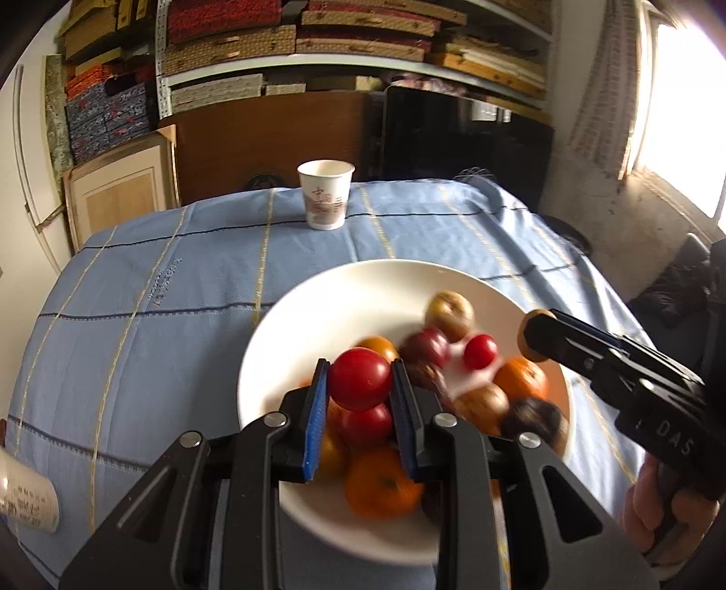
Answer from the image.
[request] Which is nearer in depth, the round red tomato or the blue checked tablecloth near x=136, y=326?
[reply] Looking at the round red tomato and the blue checked tablecloth, the camera sits closer to the round red tomato.
[request] How wide must the gripper open to fit around the white paper cup?
[reply] A grasp on the white paper cup requires a jaw opening of about 6.1 centimeters.
[request] Which of the white paper cup and the white oval ceramic bowl is at the greater distance from the camera?
[reply] Ranking the white paper cup and the white oval ceramic bowl by depth, the farther comes out as the white paper cup.
